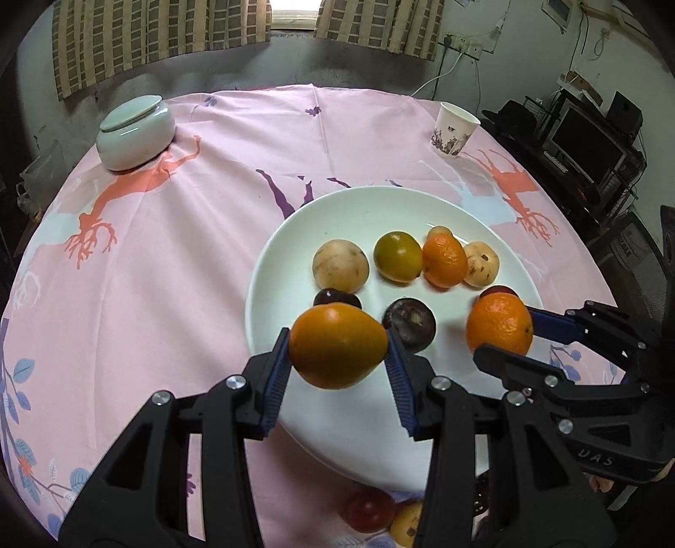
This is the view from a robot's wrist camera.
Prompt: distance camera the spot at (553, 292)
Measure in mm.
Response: 243 millimeters.

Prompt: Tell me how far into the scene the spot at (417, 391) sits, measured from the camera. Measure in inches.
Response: 3.0 inches.

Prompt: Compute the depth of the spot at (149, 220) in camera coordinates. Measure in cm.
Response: 22.2 centimeters.

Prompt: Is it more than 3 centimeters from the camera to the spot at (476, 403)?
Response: Yes.

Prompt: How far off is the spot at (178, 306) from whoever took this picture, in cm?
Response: 17.9 centimeters.

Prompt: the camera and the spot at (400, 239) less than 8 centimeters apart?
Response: No.

